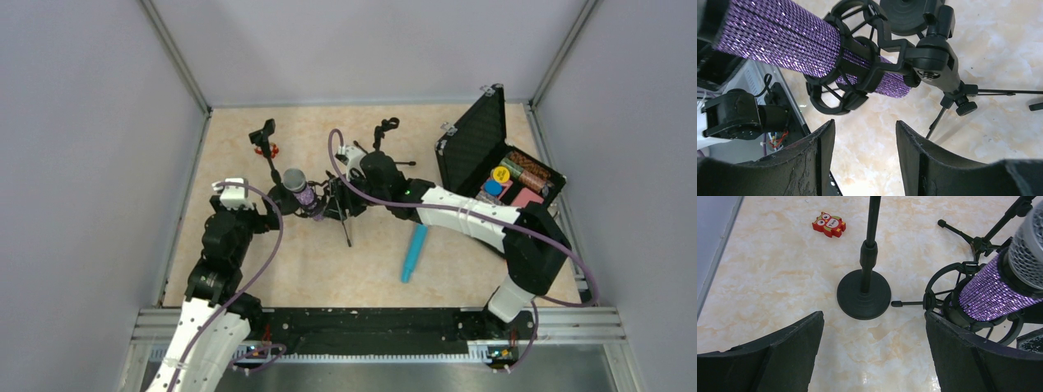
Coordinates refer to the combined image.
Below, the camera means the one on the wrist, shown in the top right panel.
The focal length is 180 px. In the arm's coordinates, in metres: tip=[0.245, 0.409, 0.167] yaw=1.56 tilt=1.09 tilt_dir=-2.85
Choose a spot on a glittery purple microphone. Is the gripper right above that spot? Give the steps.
Glittery purple microphone: pixel (779, 36)
Going straight down, the gripper lands at: (914, 124)
Offset right in the picture ≈ -0.006 m
Offset up in the picture ≈ 0.044 m
Picture right, in the arm's axes = (cos(yaw), sin(yaw)) = (cos(1.56), sin(1.56)) = (0.011, 1.000)
Picture up, in the arm's axes = (-sin(yaw), cos(yaw)) = (-1.000, 0.011)
Move = offset right × picture right + offset up × picture up = -0.006 × (0.011, 1.000) + 0.044 × (-1.000, 0.011) = (-0.044, -0.006) m
Target = tip + move = (0.245, 0.409) + (-0.044, -0.006) = (0.201, 0.403) m
Distance to move = √((-0.044)² + (-0.006)²) = 0.044 m
Lined up (within 0.02 m)? 0.044 ≥ 0.02, so no
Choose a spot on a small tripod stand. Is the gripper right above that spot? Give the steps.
Small tripod stand: pixel (942, 61)
Going straight down, the gripper lands at: (914, 124)
Offset right in the picture ≈ 0.068 m
Offset up in the picture ≈ 0.029 m
Picture right, in the arm's axes = (cos(yaw), sin(yaw)) = (cos(1.56), sin(1.56)) = (0.011, 1.000)
Picture up, in the arm's axes = (-sin(yaw), cos(yaw)) = (-1.000, 0.011)
Move = offset right × picture right + offset up × picture up = 0.068 × (0.011, 1.000) + 0.029 × (-1.000, 0.011) = (-0.028, 0.068) m
Target = tip + move = (0.245, 0.409) + (-0.028, 0.068) = (0.217, 0.477) m
Distance to move = √((-0.028)² + 0.068²) = 0.074 m
Lined up (within 0.02 m)? 0.074 ≥ 0.02, so no
